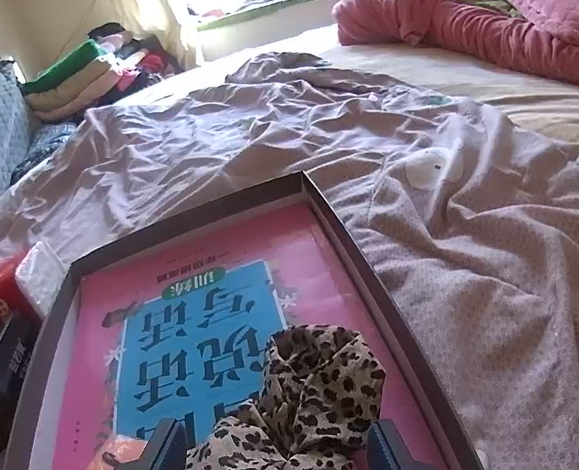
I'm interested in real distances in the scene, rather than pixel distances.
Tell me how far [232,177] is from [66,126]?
1509 millimetres

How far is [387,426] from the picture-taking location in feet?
0.33

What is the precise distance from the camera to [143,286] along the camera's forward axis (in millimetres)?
301

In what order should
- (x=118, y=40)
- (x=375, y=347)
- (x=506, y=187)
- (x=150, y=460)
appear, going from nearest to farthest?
(x=150, y=460) < (x=375, y=347) < (x=506, y=187) < (x=118, y=40)

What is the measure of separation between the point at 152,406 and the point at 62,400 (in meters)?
0.08

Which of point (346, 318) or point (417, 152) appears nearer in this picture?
point (346, 318)

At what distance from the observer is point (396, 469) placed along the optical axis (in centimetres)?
8.2

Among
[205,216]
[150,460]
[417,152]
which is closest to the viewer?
[150,460]

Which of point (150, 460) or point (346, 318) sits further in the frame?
point (346, 318)

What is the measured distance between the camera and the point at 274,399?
156 mm

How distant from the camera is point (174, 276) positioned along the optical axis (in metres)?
0.30

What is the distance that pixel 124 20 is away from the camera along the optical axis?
2269 mm

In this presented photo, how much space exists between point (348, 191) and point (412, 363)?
198 millimetres

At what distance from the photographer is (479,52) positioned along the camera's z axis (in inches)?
27.44

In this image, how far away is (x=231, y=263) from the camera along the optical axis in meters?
0.29

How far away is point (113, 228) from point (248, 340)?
29.4cm

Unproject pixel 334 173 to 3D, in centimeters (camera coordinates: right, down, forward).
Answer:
(4.1, -5.8, 36.4)

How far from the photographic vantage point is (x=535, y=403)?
14.0 cm

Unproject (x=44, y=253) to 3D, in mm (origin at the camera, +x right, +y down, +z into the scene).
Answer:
(-208, 6, 293)

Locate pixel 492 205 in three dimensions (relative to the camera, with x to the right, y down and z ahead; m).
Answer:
(0.150, -0.029, 0.269)

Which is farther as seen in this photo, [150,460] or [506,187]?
[506,187]

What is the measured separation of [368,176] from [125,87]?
5.830 feet
